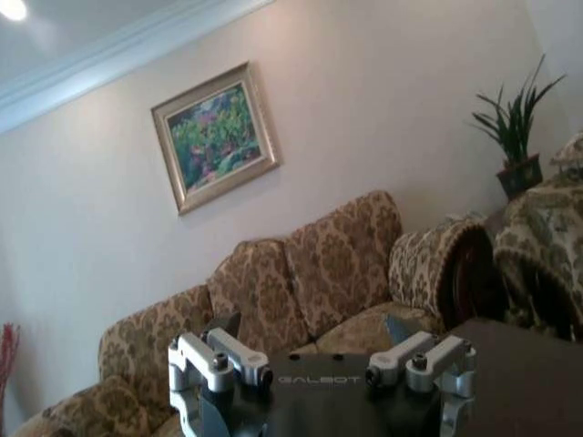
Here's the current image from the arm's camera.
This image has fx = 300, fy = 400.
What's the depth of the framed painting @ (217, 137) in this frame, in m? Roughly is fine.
2.22m.
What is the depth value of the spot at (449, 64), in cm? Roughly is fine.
227cm.
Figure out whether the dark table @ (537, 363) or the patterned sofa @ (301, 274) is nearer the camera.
The dark table.
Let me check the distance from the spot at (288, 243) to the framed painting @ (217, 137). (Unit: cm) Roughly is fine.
85cm.
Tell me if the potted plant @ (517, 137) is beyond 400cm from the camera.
No.
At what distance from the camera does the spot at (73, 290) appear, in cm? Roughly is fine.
213cm.
